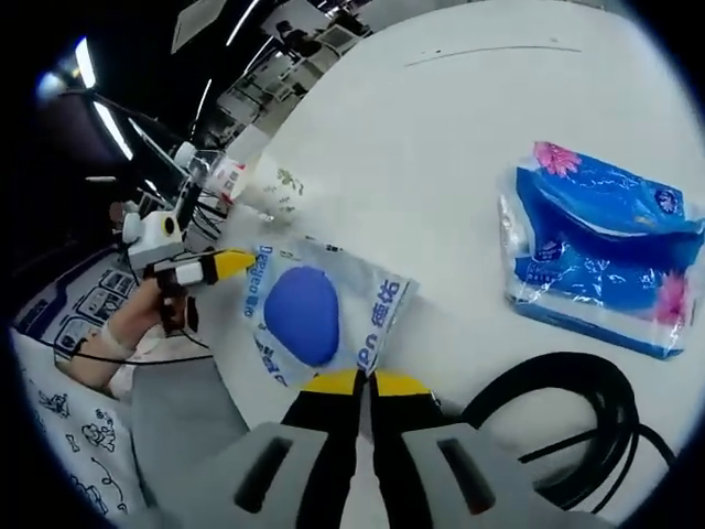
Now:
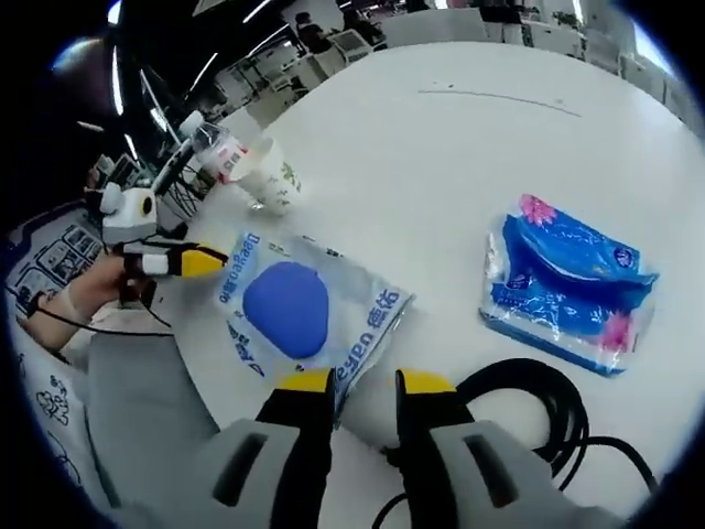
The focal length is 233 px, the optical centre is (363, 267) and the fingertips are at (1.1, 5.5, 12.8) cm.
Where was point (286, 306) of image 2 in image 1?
[297, 315]
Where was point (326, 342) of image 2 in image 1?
[338, 347]
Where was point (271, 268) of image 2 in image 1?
[284, 275]
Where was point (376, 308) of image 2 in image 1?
[378, 303]
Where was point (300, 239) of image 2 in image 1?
[304, 241]
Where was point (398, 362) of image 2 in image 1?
[404, 363]
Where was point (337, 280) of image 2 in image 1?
[341, 277]
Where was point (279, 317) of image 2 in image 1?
[292, 327]
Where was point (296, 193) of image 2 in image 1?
[299, 196]
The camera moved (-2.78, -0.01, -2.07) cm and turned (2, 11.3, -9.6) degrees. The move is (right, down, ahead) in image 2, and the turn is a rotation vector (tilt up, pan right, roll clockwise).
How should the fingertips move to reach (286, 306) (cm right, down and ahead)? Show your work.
In image 1: (297, 315)
Lens distortion: small
With the camera's turn undone = (297, 315) rotated by (-2, -11.3, 9.6) degrees = (234, 311)
Shift in x = 234 - 286 = -52 px
Pixels from centre = 234 - 363 = -129 px
Depth = (focal length * move right - pixels from centre * move ahead) / shift = (233 * (-2.78) - (-129) * (-2.07)) / (-52) = (-647.74 - 267.03) / (-52) = -914.77 / (-52) = 17.6 cm
Right of the camera ~ -6.1 cm
Down from the camera ~ 3.1 cm
From the fingertips = (right, down, depth) - fingertips = (-6.1, 3.1, 17.6) - (1.1, 5.5, 12.8) = (-7.2, -2.4, 4.8) cm
Between the fingers? no
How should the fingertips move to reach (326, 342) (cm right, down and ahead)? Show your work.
In image 1: (338, 347)
Lens distortion: small
With the camera's turn undone = (338, 347) rotated by (-2, -11.3, 9.6) degrees = (275, 351)
Shift in x = 275 - 326 = -51 px
Pixels from centre = 275 - 363 = -88 px
Depth = (focal length * move right - pixels from centre * move ahead) / shift = (233 * (-2.78) - (-88) * (-2.07)) / (-51) = (-647.74 - 182.16) / (-51) = -829.9 / (-51) = 16.3 cm
Right of the camera ~ -2.7 cm
Down from the camera ~ 5.5 cm
From the fingertips = (right, down, depth) - fingertips = (-2.7, 5.5, 16.3) - (1.1, 5.5, 12.8) = (-3.8, 0.0, 3.5) cm
Between the fingers? no
